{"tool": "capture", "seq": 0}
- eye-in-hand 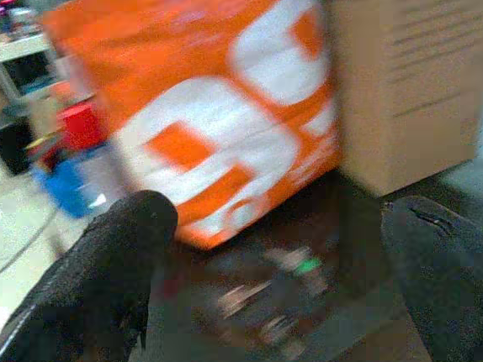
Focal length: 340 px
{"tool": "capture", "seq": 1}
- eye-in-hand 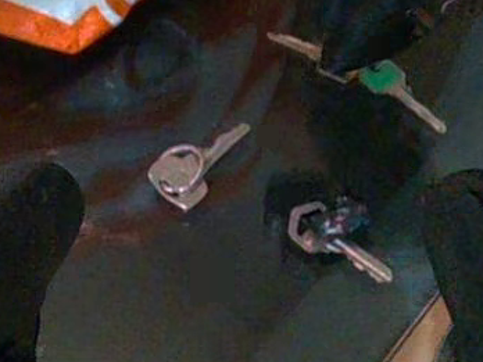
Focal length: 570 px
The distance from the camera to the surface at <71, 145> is 0.26 m.
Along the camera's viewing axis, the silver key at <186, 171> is 0.25 m out.
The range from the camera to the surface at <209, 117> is 0.27 m.
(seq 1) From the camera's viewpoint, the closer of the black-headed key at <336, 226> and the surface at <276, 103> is the black-headed key at <336, 226>.
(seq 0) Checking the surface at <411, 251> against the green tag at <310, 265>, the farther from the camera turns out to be the green tag at <310, 265>.
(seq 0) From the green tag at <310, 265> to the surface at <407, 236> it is 0.34 m.
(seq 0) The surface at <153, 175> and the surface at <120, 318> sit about 0.36 m from each other.
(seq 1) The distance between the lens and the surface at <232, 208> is 0.25 m.
